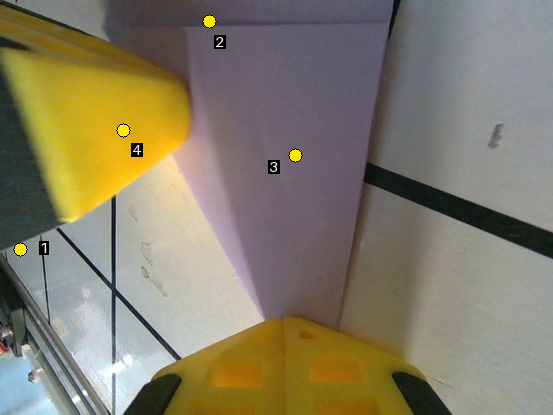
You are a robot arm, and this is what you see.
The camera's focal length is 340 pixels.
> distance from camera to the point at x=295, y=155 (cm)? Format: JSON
{"estimate_cm": 7.9}
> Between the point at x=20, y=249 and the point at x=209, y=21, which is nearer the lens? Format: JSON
{"estimate": "point at x=209, y=21"}
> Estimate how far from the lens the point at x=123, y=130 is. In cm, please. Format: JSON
{"estimate_cm": 7.5}
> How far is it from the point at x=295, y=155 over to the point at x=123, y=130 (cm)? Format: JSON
{"estimate_cm": 3.8}
